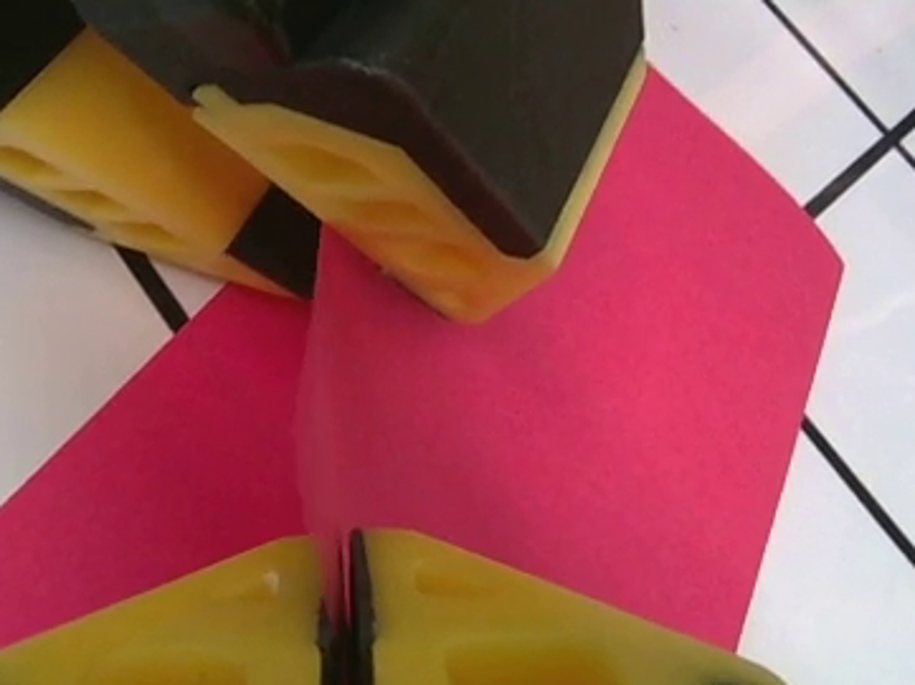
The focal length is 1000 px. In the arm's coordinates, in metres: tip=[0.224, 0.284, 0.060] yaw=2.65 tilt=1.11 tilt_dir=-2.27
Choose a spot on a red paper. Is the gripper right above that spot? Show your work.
Red paper: pixel (596, 437)
Spot straight below the gripper: (200, 683)
Error right in the image ~ 0.064 m
Error up in the image ~ 0.041 m
Image right, in the arm's axes = (cos(yaw), sin(yaw)) = (cos(2.65), sin(2.65)) = (-0.882, 0.472)
Image up, in the arm's axes = (-sin(yaw), cos(yaw)) = (-0.472, -0.882)
Move = error right * image right + error up * image up = 0.064 * (-0.882, 0.472) + 0.041 * (-0.472, -0.882) = (-0.076, -0.006) m
New position = tip + move = (0.224, 0.284) + (-0.076, -0.006) = (0.148, 0.278) m
Length of the move = sqrt((-0.076)**2 + (-0.006)**2) = 0.076 m
Lined up (within 0.02 m)? 0.076 >= 0.02, so no
